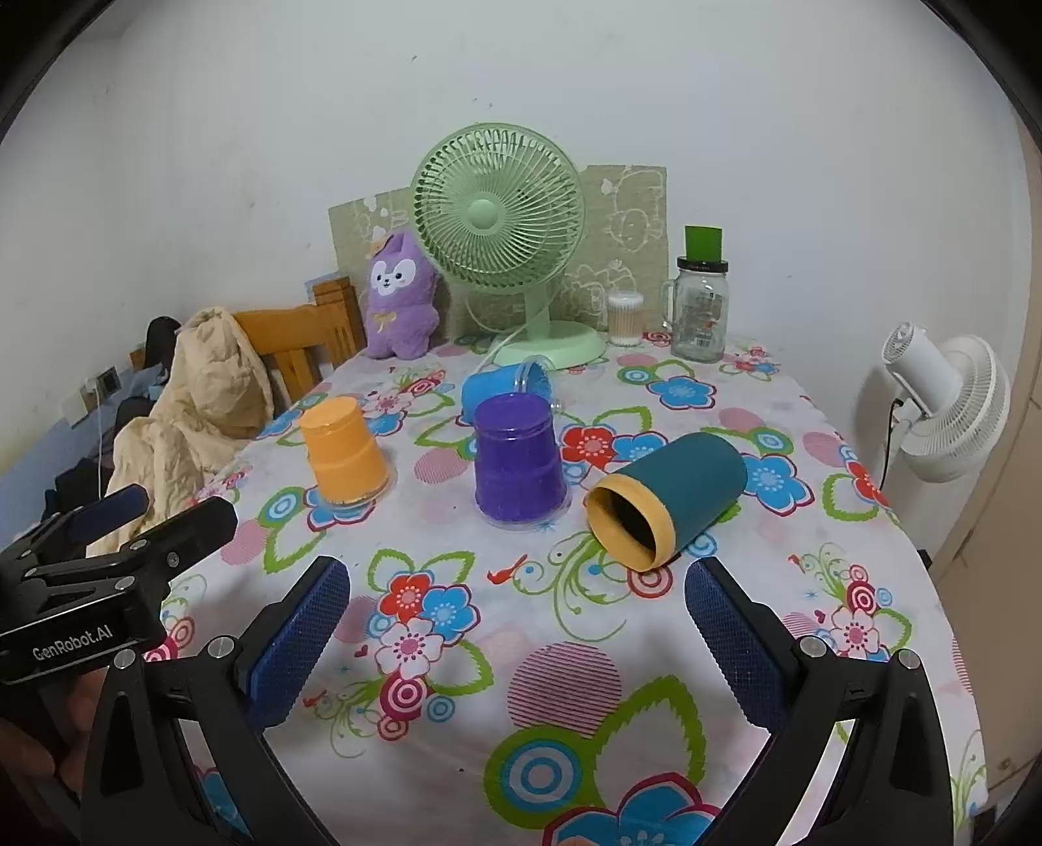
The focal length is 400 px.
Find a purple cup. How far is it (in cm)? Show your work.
Position in the image: (519, 474)
Opposite edges: (500, 394), (528, 523)
Size in the image = sqrt((528 - 500)^2 + (523 - 394)^2) = 132 px
Physical size: about 9.3 cm
Depth = focal length * physical size / size in the image = 400 * 9.3 / 132 = 28.2 cm
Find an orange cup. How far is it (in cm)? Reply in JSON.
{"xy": [349, 465], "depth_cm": 30.2}
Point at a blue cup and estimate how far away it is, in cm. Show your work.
Position in the image: (529, 377)
Opposite edges: (461, 398), (550, 380)
Size in the image = sqrt((550 - 461)^2 + (398 - 380)^2) = 91 px
Physical size: about 9.2 cm
Depth = focal length * physical size / size in the image = 400 * 9.2 / 91 = 40.4 cm
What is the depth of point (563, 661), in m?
0.193
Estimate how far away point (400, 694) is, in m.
0.181
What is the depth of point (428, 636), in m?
0.213
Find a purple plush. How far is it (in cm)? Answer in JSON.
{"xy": [399, 312], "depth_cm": 59.1}
